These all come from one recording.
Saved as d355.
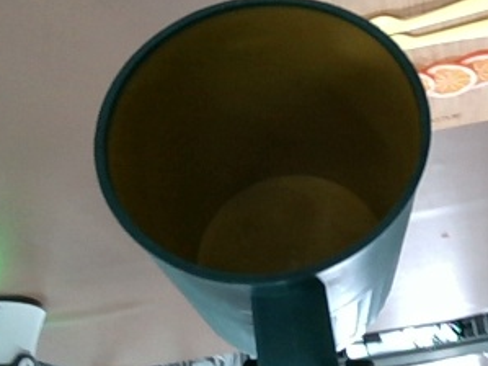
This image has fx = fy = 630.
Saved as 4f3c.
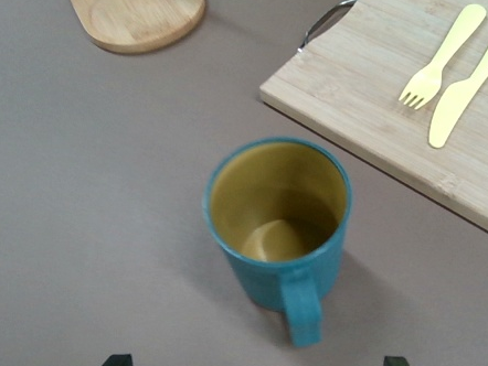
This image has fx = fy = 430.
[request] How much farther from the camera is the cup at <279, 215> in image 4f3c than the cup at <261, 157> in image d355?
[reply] 0.106 m
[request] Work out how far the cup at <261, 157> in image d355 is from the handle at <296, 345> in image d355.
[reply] approximately 0.096 m
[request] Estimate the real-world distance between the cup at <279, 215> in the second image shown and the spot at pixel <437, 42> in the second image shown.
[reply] approximately 0.235 m
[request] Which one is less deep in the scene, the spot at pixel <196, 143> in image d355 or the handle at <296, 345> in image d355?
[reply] the handle at <296, 345> in image d355
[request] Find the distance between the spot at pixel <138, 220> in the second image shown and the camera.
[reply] approximately 0.358 m
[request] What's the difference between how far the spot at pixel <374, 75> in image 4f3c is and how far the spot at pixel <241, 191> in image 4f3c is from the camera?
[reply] approximately 0.104 m
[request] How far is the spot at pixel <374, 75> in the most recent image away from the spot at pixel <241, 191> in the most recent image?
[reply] approximately 0.189 m
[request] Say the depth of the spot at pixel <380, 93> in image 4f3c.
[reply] approximately 0.374 m
